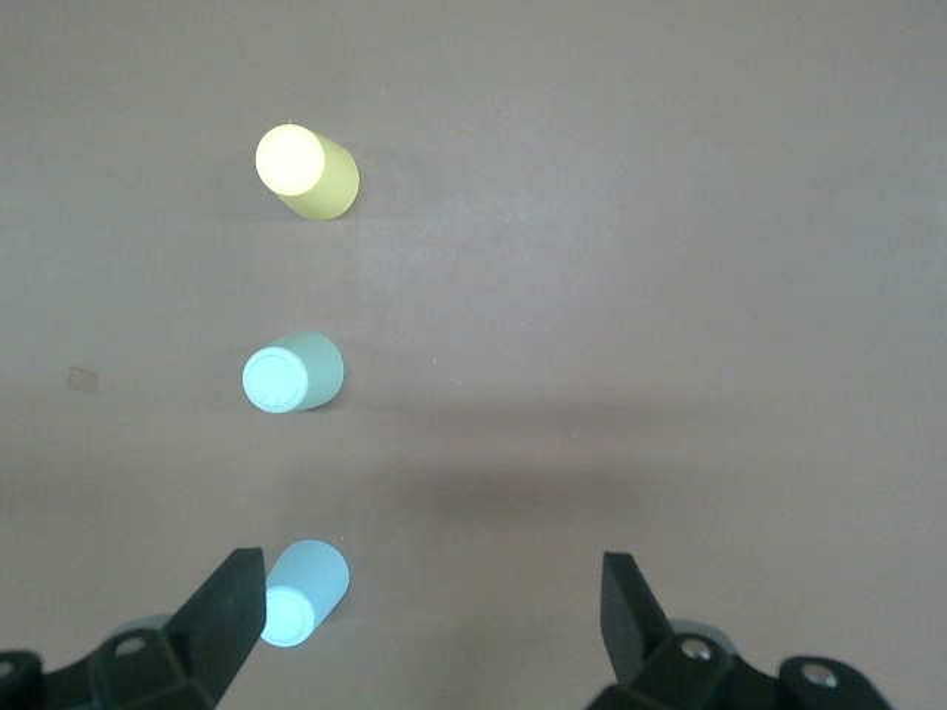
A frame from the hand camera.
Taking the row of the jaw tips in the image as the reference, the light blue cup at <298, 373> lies above it.
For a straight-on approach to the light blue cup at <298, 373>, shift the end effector 135 millimeters to the left and 10 millimeters up.
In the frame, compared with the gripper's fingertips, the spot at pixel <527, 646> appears lower.
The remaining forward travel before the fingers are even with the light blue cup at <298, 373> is 315 millimeters.
